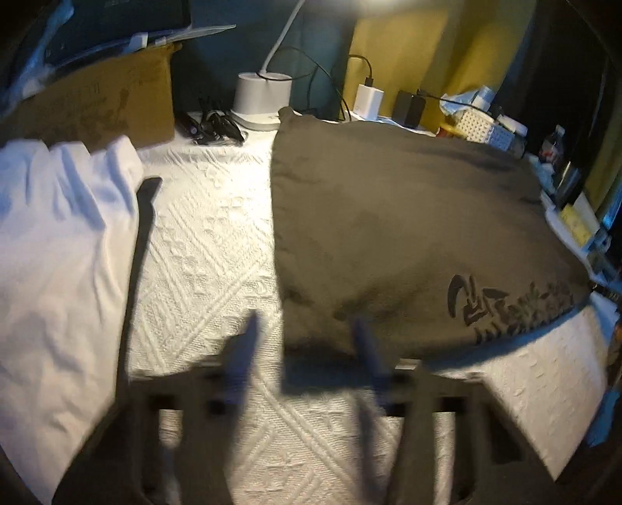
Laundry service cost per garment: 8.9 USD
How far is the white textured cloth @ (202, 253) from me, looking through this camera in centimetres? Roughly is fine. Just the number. 15
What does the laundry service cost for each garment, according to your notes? 8.9 USD
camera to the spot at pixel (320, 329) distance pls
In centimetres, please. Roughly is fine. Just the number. 12
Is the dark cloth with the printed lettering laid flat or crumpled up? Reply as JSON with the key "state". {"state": "laid flat"}
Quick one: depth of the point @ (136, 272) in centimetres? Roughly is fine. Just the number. 13
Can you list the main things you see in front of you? Fabric items, cardboard box, lamp base, cables, small basket, bottle
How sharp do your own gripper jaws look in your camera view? The gripper jaws look blurry and out of focus.
